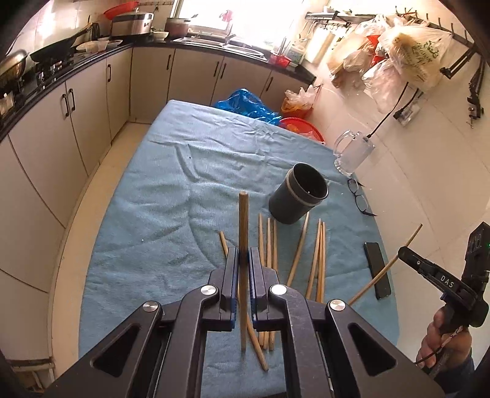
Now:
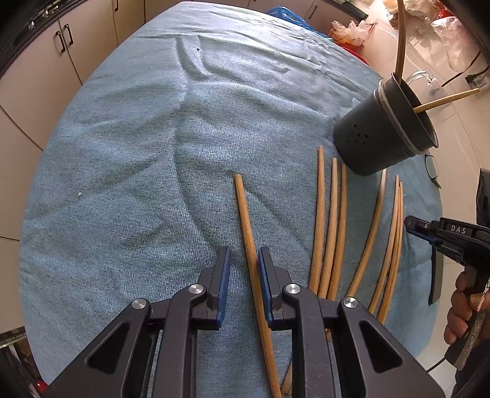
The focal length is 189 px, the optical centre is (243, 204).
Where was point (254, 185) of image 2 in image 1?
[227, 236]
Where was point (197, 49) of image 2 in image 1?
[190, 157]
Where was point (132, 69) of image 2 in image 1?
[154, 170]
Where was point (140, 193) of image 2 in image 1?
[176, 240]
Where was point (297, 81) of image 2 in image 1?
[248, 175]
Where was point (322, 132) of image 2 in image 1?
[261, 205]
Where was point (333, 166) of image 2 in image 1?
[267, 222]
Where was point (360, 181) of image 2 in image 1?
[286, 227]
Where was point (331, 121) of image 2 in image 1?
[267, 197]
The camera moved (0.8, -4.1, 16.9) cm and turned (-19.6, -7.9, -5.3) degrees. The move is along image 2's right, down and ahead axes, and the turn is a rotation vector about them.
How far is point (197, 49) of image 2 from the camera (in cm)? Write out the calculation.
Same point in image 1: (190, 157)
Lens distortion: too large to triangulate
Estimated depth: about 17.0 cm
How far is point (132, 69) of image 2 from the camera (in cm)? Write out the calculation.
Same point in image 1: (154, 170)
Lens distortion: too large to triangulate
Estimated depth: about 14.1 cm
